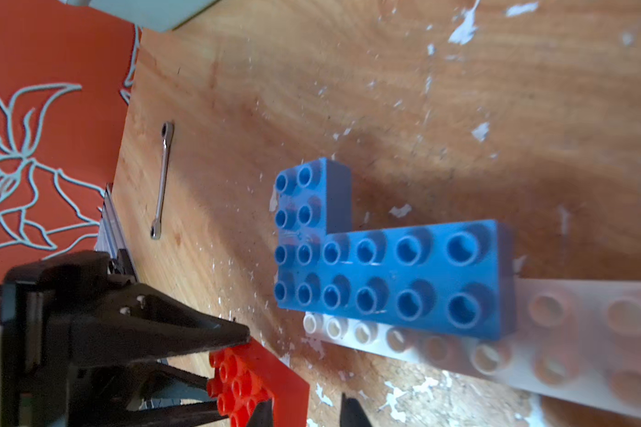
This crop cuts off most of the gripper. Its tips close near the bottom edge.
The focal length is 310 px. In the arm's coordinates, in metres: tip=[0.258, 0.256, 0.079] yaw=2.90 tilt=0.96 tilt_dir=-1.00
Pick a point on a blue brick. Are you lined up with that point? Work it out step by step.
Blue brick: pixel (426, 277)
Going straight down, the gripper lands at: (417, 375)
Error right in the image ≈ 0.029 m
Error up in the image ≈ 0.041 m
Image right, in the arm's axes = (cos(yaw), sin(yaw)) = (cos(2.90), sin(2.90)) = (-0.971, 0.239)
Image up, in the arm's axes = (-sin(yaw), cos(yaw)) = (-0.239, -0.971)
Move = error right × image right + error up × image up = 0.029 × (-0.971, 0.239) + 0.041 × (-0.239, -0.971) = (-0.038, -0.033) m
New position = tip + move = (0.258, 0.256) + (-0.038, -0.033) = (0.220, 0.223) m
Distance to move = √((-0.038)² + (-0.033)²) = 0.050 m
Lined up (within 0.02 m)? 0.050 ≥ 0.02, so no
